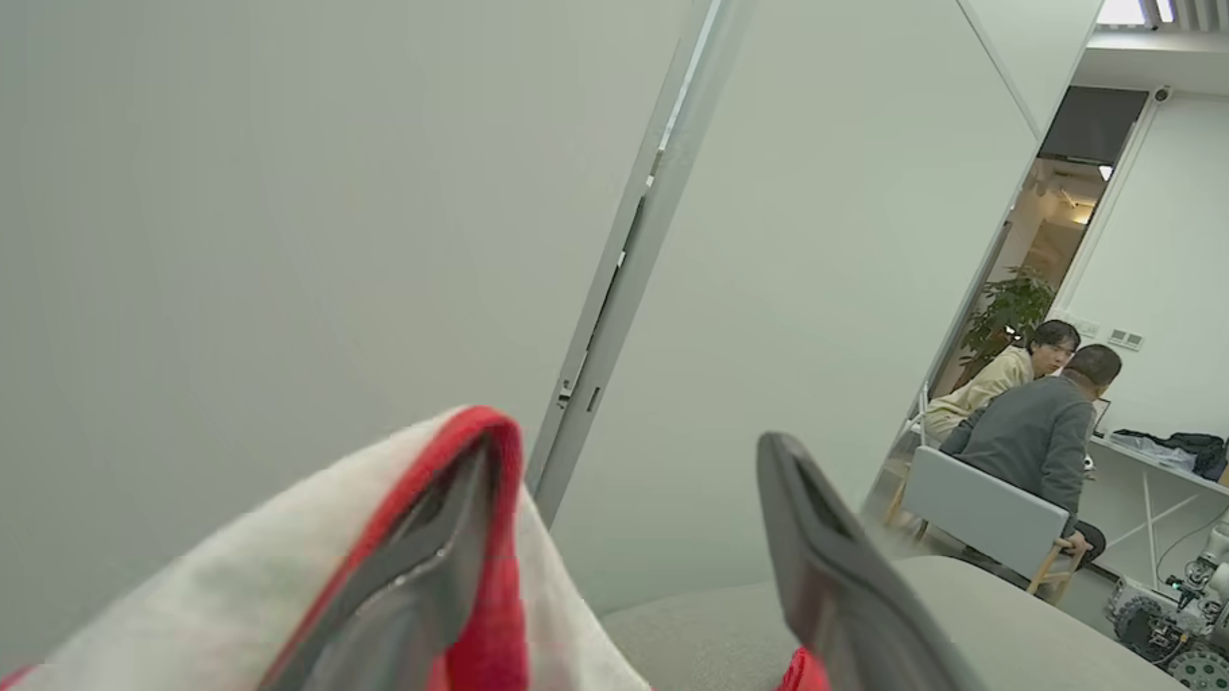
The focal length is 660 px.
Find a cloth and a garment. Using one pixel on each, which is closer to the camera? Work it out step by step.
Cloth: at (1021, 435), depth ≈ 259.8 cm
Garment: at (945, 408), depth ≈ 325.4 cm
Compare the depths: 259.8 < 325.4
Closer to the camera: cloth
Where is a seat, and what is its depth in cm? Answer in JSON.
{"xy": [967, 502], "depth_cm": 264.9}
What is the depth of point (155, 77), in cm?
43.7
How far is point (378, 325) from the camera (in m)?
0.62
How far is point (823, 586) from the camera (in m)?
0.08
